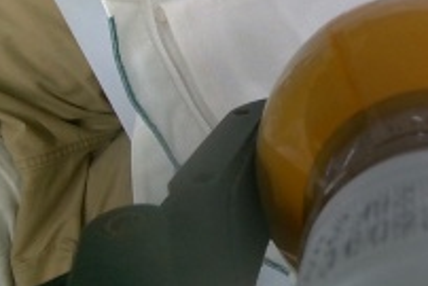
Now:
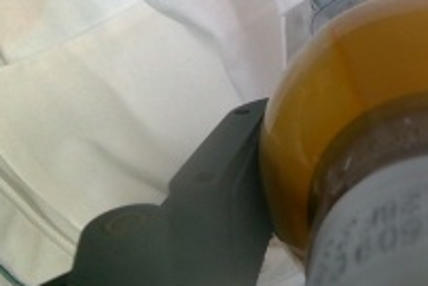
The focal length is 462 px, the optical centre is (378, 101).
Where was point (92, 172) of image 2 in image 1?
hidden
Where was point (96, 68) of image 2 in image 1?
[288, 13]
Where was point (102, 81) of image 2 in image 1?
[291, 28]
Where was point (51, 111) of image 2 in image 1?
[237, 51]
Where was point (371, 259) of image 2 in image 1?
on the gripper
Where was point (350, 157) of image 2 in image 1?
on the gripper
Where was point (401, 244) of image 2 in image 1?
on the gripper
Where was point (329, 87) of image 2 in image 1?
moved
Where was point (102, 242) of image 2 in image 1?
on the gripper
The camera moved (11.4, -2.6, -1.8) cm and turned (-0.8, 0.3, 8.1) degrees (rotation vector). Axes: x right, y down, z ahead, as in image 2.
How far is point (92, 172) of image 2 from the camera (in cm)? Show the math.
In image 1: hidden, so can't triangulate
Depth by eye ≈ 26.9 cm
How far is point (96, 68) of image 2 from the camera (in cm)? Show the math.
In image 1: (288, 13)
Lens distortion: small
With the camera's turn undone = (288, 13) rotated by (0.8, -0.3, -8.1) degrees = (273, 20)
Shift in x = 273 − 96 = 177 px
Pixels from centre = 273 − 378 = -105 px
Depth = (focal length × move right − pixels from centre × move ahead) ÷ shift = (462 × 11.4 − (-105) × (-1.8)) ÷ 177 = (5266.8 − 189) ÷ 177 = 5077.8 ÷ 177 = 28.7 cm
